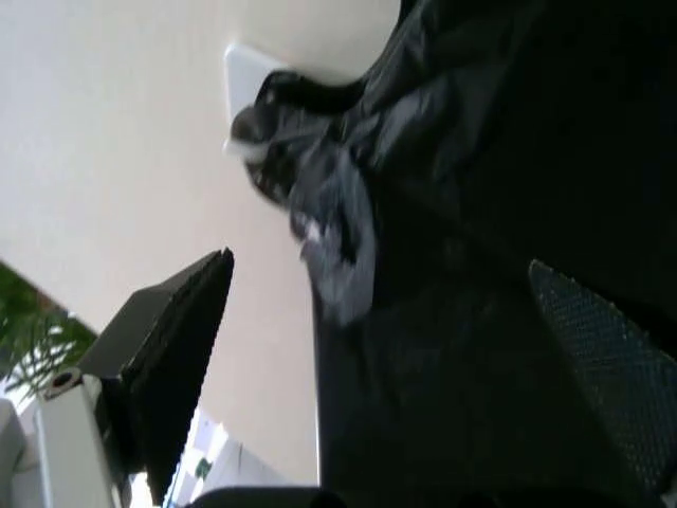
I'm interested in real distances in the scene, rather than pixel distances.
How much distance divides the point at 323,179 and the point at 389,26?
0.062 metres

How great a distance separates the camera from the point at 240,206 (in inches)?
11.10

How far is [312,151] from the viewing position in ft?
0.557

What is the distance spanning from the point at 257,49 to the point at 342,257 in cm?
10.6

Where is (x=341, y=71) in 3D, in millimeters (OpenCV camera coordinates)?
(3, -74, 185)

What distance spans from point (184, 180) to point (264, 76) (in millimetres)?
131

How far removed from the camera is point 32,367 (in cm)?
117.8

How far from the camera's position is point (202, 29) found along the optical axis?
21.0cm

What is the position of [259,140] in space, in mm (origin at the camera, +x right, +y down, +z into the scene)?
(-40, -46, 184)

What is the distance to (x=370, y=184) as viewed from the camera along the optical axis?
0.516 ft

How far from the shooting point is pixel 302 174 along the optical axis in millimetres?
174

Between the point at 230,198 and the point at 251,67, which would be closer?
the point at 251,67

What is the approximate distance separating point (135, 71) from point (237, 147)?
0.129 metres

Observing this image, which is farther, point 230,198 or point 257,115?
point 230,198

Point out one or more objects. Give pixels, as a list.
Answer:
- black film (476, 212)

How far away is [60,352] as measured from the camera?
122.9 centimetres

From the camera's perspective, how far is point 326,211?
0.171m
